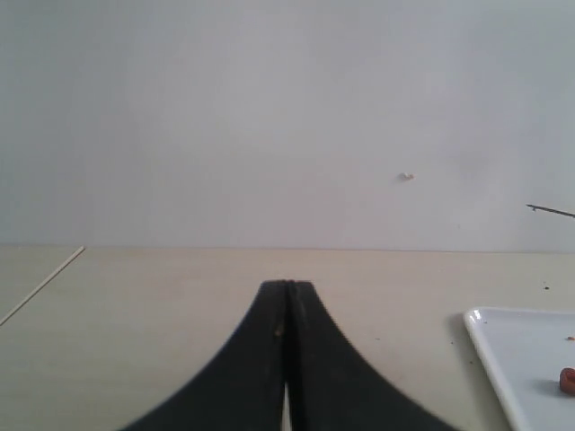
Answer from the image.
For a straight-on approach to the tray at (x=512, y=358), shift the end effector 23 centimeters right and 25 centimeters down.
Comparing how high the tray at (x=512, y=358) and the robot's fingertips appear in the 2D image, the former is lower.
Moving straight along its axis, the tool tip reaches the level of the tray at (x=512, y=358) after 27 centimeters.
